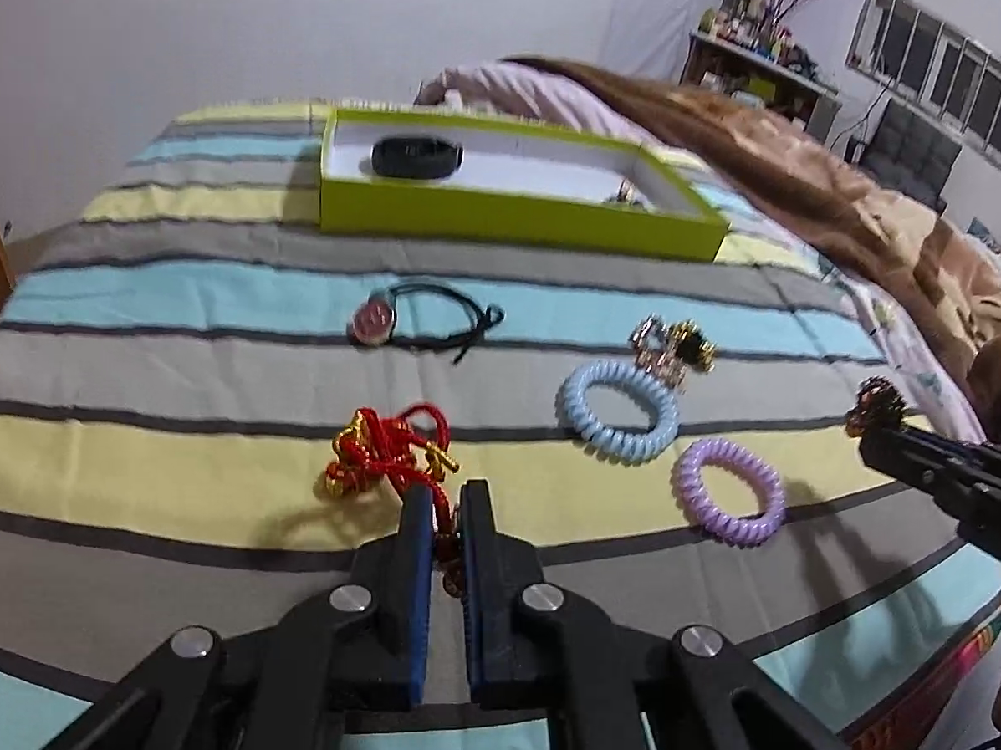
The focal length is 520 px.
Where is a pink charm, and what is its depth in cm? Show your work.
Position in the image: (374, 318)
Opposite edges: (362, 345), (387, 294)
Size in pixels = √((387 - 362)² + (345 - 294)²) = 57 px
Real size ≈ 2.6 cm
Distance from the camera = focal length × real size / size in pixels = 520 × 2.6 / 57 = 23.7 cm
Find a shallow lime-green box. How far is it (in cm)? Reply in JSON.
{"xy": [555, 171], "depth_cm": 40.5}
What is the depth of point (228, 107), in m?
0.444
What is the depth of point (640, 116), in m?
0.684
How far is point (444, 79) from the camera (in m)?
0.760
